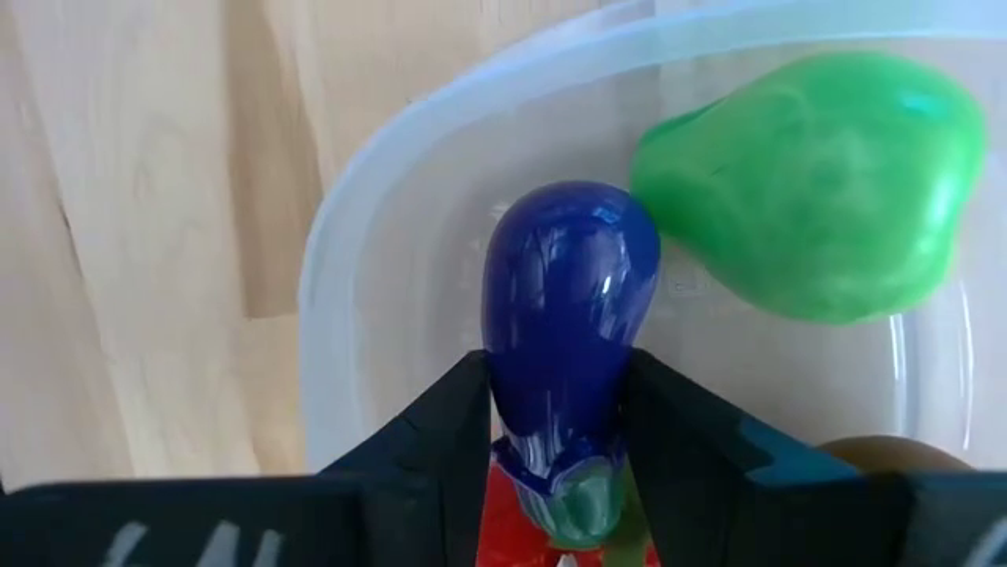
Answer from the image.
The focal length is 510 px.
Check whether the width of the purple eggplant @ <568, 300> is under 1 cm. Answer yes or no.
no
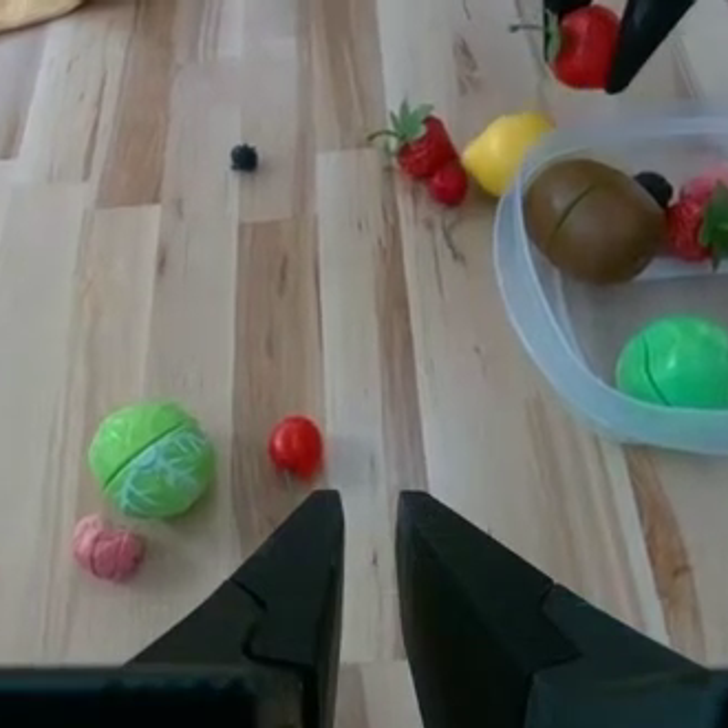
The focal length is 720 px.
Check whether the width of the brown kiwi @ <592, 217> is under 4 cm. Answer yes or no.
no
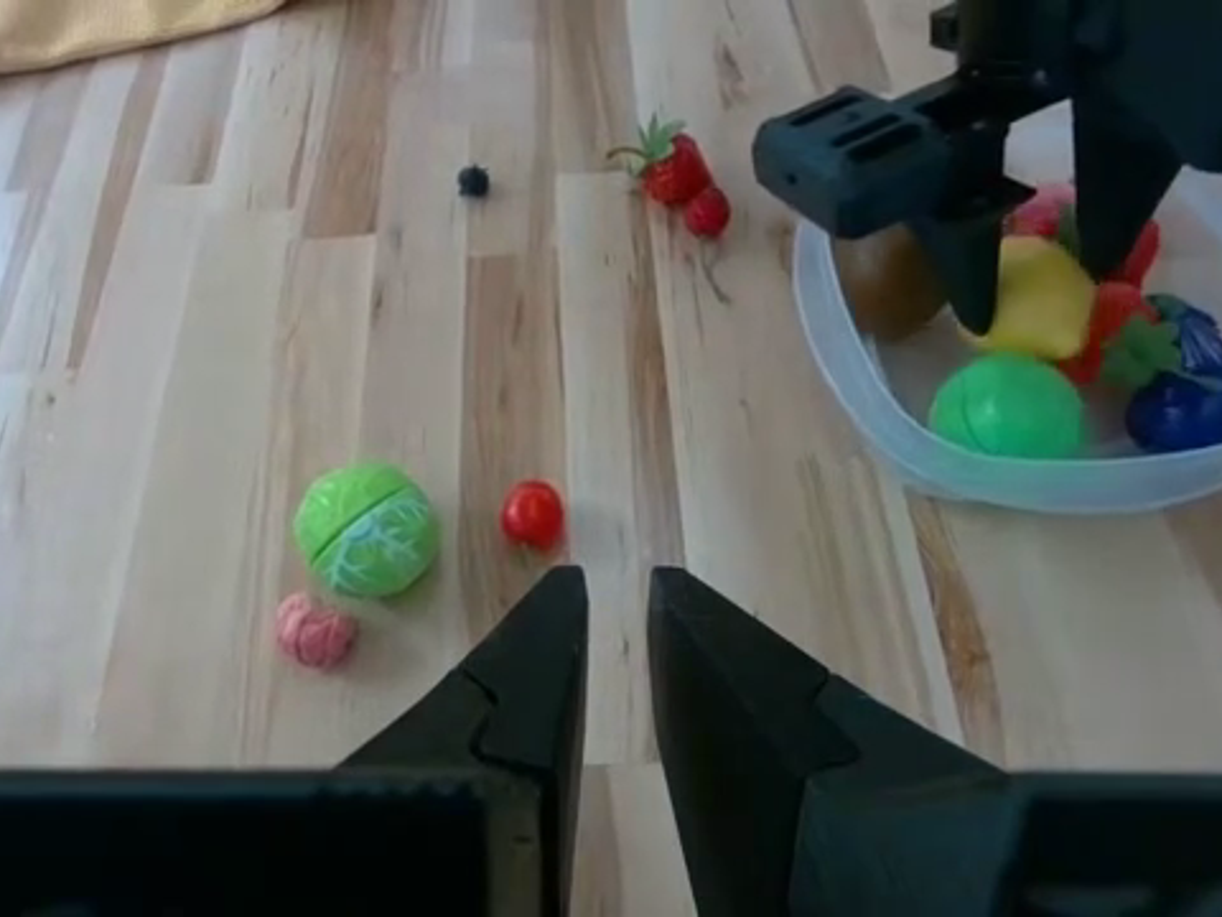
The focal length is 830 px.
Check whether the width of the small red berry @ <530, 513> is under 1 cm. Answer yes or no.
no
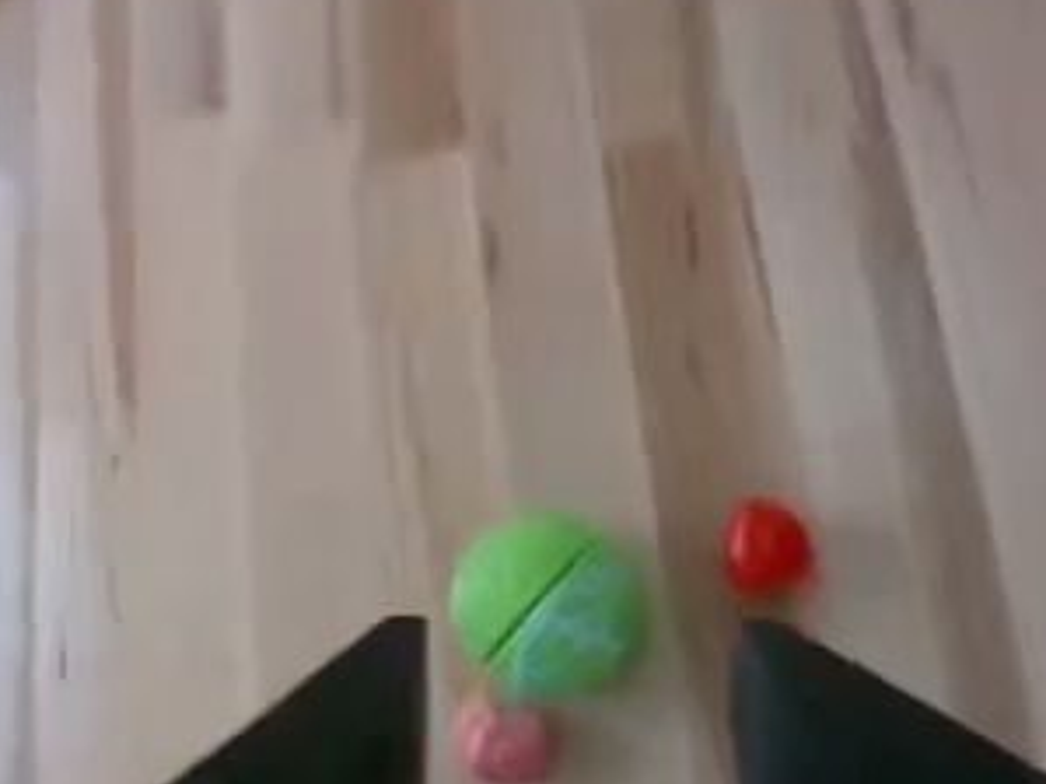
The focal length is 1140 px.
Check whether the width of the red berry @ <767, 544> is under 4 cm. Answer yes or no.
yes
